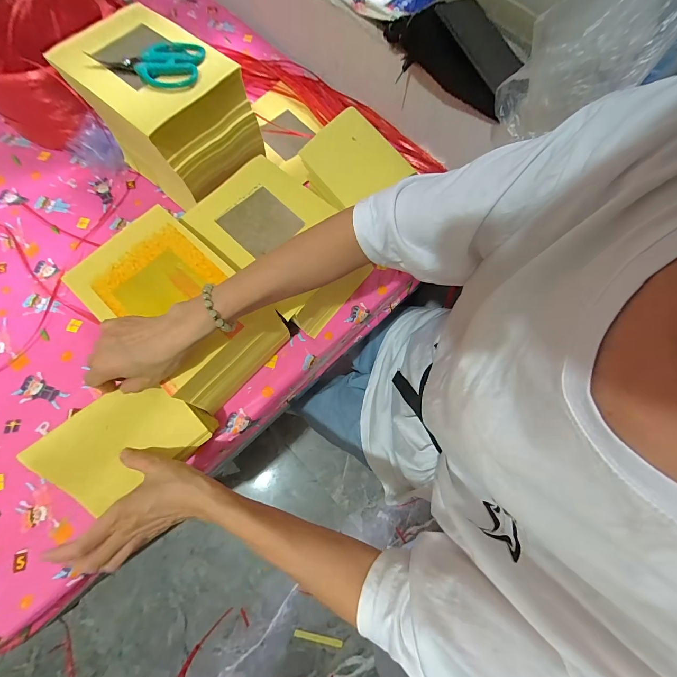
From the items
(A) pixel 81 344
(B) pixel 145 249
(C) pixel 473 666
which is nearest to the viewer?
(C) pixel 473 666

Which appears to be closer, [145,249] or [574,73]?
[574,73]

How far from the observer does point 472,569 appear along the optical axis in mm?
257

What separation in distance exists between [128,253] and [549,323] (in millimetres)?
474

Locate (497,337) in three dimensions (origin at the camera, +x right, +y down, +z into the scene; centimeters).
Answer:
(13.9, -0.1, 26.1)

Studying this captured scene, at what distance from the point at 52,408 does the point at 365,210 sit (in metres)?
0.515

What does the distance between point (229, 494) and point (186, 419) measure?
0.380 ft

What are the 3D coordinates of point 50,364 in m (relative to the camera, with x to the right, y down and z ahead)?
(-0.431, 0.039, 0.457)

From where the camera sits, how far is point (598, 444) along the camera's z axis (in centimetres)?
16.2

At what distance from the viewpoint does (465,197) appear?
248 mm

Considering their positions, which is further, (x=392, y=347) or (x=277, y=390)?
(x=392, y=347)

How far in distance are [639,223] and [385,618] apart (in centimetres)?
34.5

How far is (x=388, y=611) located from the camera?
0.844 feet

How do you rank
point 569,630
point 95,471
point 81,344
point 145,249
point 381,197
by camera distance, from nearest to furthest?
point 569,630
point 381,197
point 95,471
point 145,249
point 81,344

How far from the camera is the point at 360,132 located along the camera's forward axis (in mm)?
458

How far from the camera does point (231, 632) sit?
955 mm

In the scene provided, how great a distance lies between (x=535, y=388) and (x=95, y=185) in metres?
0.748

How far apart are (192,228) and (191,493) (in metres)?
0.344

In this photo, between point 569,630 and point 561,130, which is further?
point 561,130

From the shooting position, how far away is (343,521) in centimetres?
112.1

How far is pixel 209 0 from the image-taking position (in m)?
0.711

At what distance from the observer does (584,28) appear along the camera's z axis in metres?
0.293

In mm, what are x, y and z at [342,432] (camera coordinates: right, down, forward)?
(9, 194, 628)
